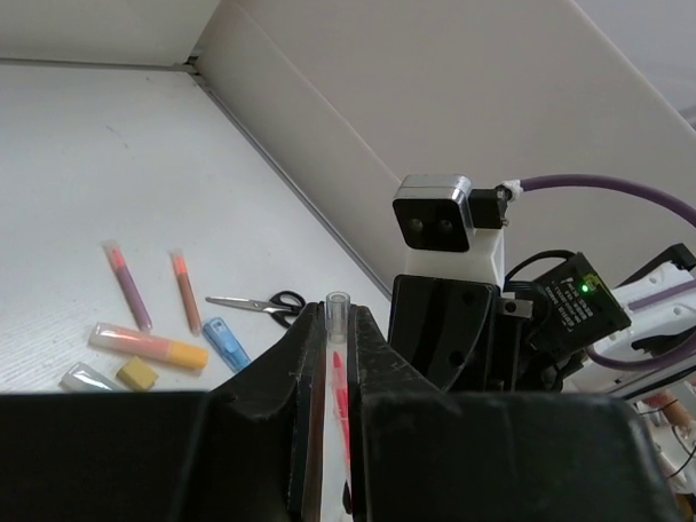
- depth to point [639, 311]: 40.3 centimeters
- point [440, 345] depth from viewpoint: 22.5 centimeters
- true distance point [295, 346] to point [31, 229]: 48.7 centimeters
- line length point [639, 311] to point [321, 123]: 64.1 centimeters
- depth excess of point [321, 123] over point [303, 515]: 78.5 centimeters
